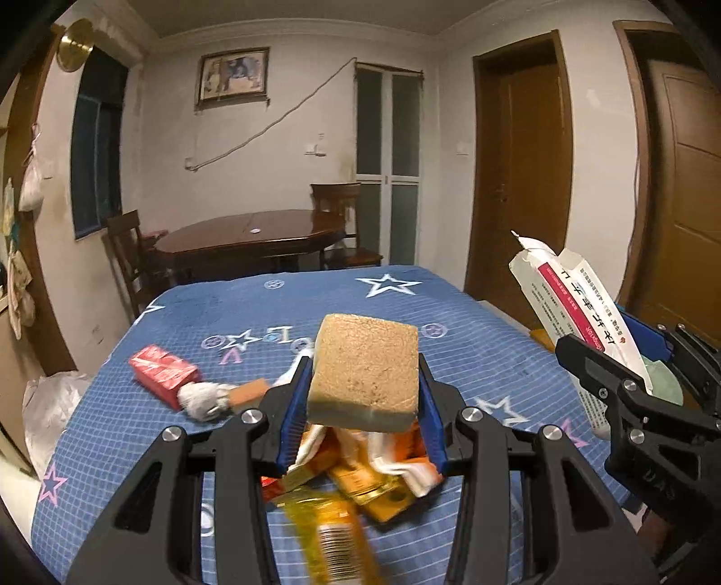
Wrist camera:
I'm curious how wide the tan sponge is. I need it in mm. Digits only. 38
